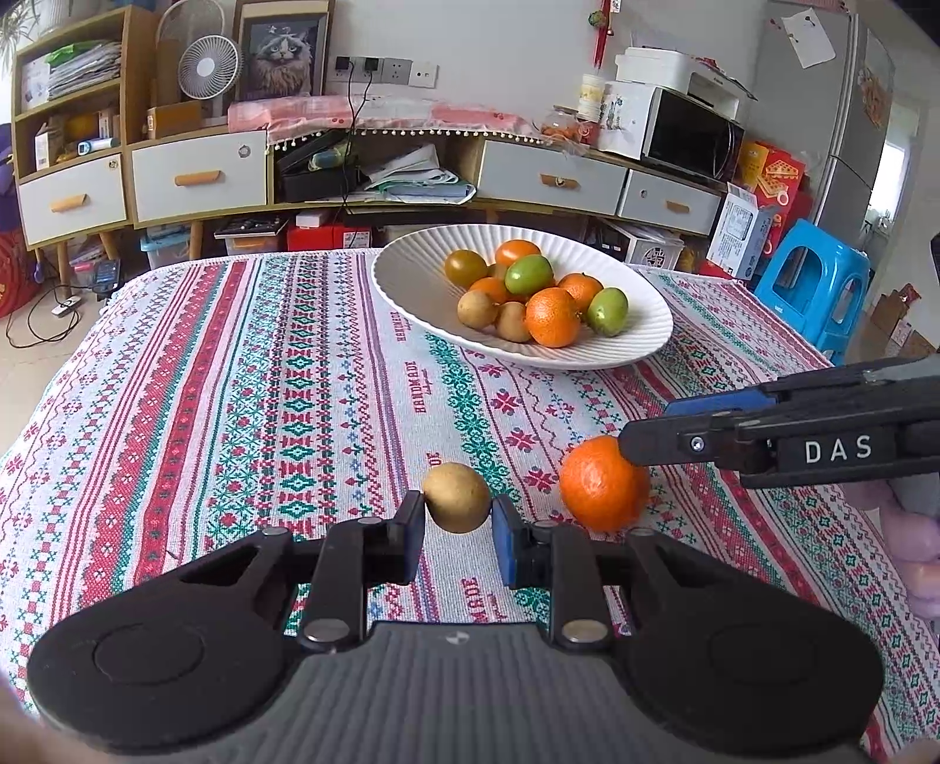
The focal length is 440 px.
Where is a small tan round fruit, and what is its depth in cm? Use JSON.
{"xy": [455, 492], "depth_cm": 14.9}
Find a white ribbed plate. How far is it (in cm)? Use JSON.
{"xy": [409, 277], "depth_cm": 29.7}
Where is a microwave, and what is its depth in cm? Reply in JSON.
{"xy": [654, 126], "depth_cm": 101.5}
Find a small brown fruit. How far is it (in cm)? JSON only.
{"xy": [510, 322], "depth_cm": 27.6}
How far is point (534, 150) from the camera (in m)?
1.030
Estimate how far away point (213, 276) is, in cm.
33.9
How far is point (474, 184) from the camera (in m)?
1.074
